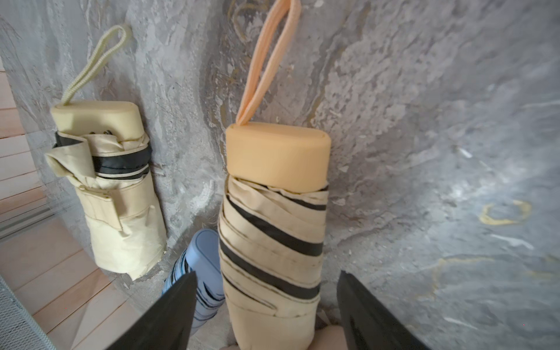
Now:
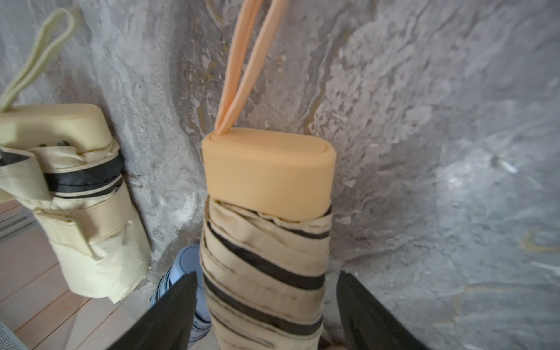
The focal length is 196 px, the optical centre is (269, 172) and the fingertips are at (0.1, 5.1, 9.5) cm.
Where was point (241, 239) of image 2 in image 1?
[254, 208]
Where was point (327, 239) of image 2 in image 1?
[324, 212]
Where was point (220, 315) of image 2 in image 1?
[232, 277]
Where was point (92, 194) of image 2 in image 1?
[126, 177]
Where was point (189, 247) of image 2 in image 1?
[204, 230]
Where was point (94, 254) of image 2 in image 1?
[122, 230]
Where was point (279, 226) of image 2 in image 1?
[284, 196]
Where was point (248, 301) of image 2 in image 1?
[256, 263]
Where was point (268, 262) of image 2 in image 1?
[275, 227]
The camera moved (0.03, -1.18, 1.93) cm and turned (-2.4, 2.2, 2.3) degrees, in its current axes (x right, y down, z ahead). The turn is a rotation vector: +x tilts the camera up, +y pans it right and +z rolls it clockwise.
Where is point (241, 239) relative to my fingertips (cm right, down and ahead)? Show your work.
In image 1: (254, 208)
Lens distortion: small
Corrected for the turn = (254, 208) rotated by (2.4, -2.2, -2.3) degrees = (248, 200)
Disparity in y = 200 - 239 = -39 px
Pixels from centre = 200 - 172 = 28 px
Depth = (focal length * move down - pixels from centre * move ahead) / disparity = (196 * (-1.18) - 28 * 1.93) / (-39) = (-231.28 - 54.04) / (-39) = -285.32 / (-39) = 7.3 cm
Right of the camera ≈ -1.0 cm
Down from the camera ≈ 2.3 cm
From the fingertips = (right, down, depth) - fingertips = (-1.0, 2.3, 7.3) - (0.1, 5.1, 9.5) = (-1.1, -2.8, -2.2) cm
Would the fingertips close on that exact spot? no
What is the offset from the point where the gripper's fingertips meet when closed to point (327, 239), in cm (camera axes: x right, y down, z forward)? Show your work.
In image 1: (324, 212)
Lens distortion: small
Corrected for the turn = (324, 212) rotated by (2.4, -2.2, -2.3) degrees = (317, 201)
Disparity in y = 201 - 239 = -38 px
Pixels from centre = 201 - 172 = 29 px
Depth = (focal length * move down - pixels from centre * move ahead) / disparity = (196 * (-1.18) - 29 * 1.93) / (-38) = (-231.28 - 55.97) / (-38) = -287.25 / (-38) = 7.6 cm
Right of the camera ≈ 2.3 cm
Down from the camera ≈ 2.4 cm
From the fingertips = (right, down, depth) - fingertips = (2.3, 2.4, 7.6) - (0.1, 5.1, 9.5) = (2.2, -2.7, -1.9) cm
Would the fingertips close on that exact spot? no
